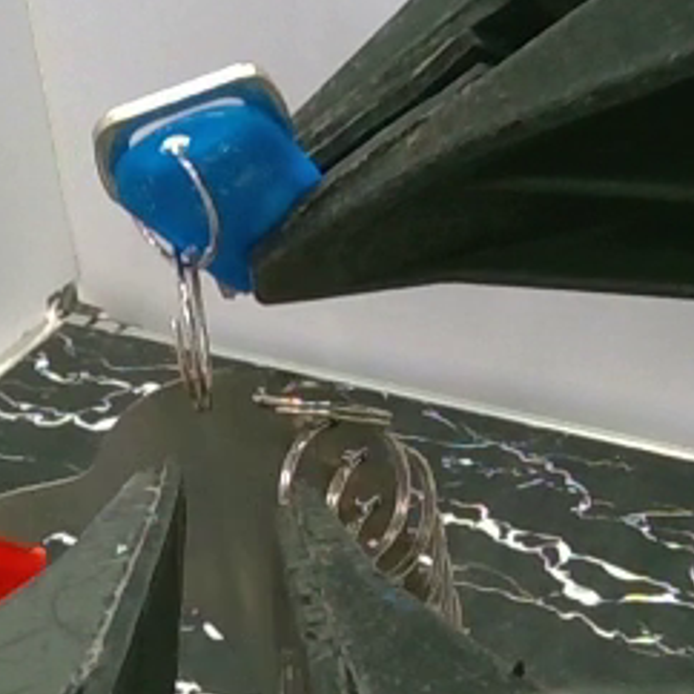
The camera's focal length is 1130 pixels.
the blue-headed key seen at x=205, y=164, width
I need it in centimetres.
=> 2.4 centimetres.
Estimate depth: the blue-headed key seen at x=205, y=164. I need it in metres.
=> 0.138 metres.
